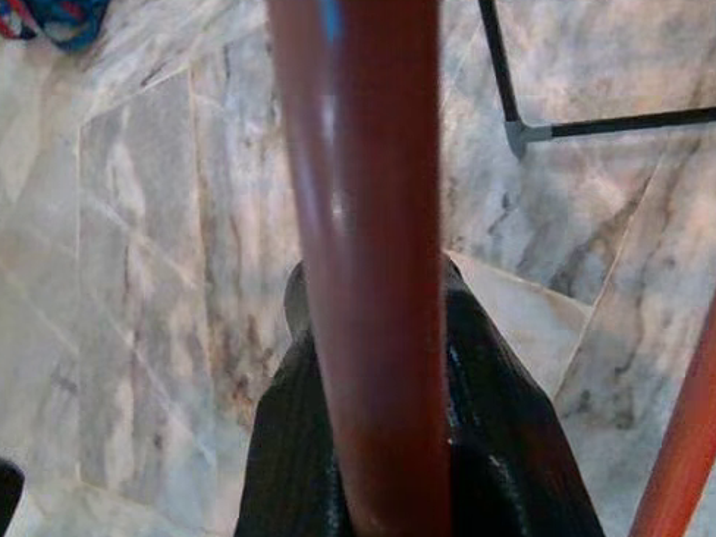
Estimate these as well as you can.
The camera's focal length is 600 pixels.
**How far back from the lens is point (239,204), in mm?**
~1006 millimeters

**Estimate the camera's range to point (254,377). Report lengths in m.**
~0.930 meters

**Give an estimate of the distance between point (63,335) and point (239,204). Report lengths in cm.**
~45.3 centimeters

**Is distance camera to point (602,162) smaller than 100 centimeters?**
Yes

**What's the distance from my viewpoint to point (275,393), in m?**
~0.083 meters

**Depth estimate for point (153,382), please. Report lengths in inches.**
~39.8 inches

